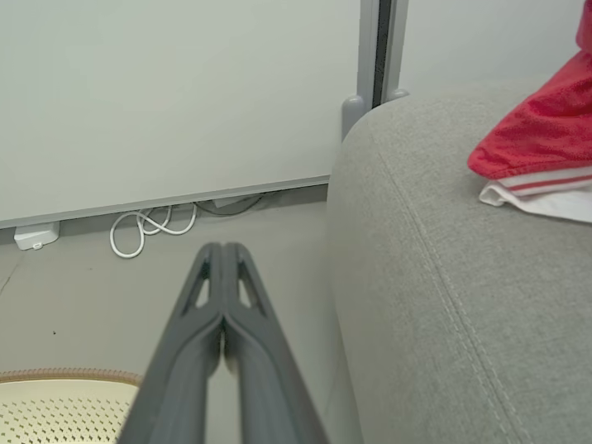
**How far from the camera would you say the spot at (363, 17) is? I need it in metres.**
0.679m

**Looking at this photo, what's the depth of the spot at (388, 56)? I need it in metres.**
0.728m

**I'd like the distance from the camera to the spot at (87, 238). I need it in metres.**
0.850m

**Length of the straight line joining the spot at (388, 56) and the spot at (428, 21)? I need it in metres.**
0.078m

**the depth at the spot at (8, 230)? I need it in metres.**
0.889m

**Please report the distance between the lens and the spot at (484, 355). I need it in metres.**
0.236m

